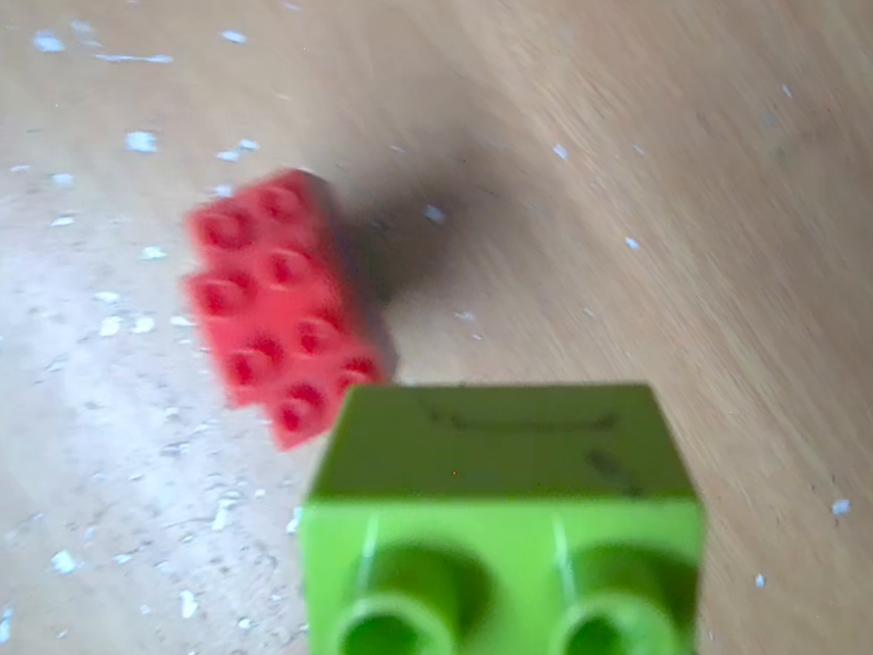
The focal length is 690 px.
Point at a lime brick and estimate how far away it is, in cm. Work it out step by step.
Location: (504, 516)
Endpoints: (308, 615), (695, 615)
Apparent size = 695 − 308 = 387 px
True size ≈ 3.3 cm
Depth = focal length × true size / apparent size = 690 × 3.3 / 387 = 5.9 cm
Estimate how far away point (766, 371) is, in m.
0.288
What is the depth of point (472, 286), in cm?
27.9
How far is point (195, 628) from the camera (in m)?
0.269
